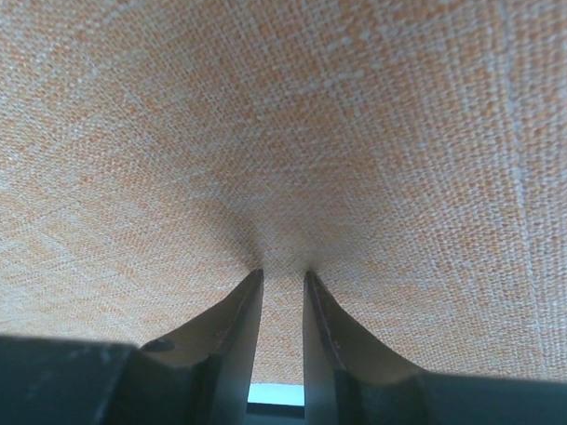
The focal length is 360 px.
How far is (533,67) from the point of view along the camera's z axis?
0.09 m

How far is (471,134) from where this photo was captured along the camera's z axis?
0.10 m

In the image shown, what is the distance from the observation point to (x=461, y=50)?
0.09 metres

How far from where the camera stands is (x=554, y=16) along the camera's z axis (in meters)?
0.08
